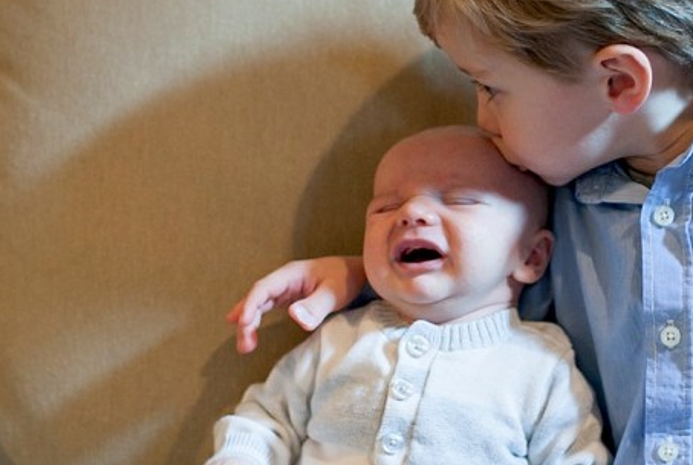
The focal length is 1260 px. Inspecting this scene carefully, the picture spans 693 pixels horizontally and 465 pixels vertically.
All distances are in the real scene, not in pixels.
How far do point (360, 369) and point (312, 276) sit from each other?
0.35 feet

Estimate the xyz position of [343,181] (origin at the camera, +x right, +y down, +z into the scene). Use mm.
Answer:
(-2, -49, 1214)

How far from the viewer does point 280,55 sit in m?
1.22

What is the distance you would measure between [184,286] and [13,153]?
210 mm

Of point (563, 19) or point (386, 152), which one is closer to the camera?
point (563, 19)

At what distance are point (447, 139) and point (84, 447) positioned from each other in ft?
1.51

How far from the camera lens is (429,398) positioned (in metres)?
1.08

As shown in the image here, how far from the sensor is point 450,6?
1032mm

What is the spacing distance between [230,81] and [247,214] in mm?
128

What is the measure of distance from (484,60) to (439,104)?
0.58ft

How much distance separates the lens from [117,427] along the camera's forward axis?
1.23 m

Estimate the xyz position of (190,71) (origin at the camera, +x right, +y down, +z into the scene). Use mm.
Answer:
(-147, -153, 1232)

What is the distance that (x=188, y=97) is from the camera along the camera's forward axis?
123cm

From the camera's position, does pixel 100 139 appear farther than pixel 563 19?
Yes

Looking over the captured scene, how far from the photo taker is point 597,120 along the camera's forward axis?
1042 millimetres

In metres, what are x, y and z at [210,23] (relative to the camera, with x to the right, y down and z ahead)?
(-0.13, -0.20, 1.23)

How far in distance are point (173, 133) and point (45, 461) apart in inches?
13.3

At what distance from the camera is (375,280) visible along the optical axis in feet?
3.66

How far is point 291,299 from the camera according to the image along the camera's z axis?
1.19 meters

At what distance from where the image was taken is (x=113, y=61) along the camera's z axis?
1.24 m
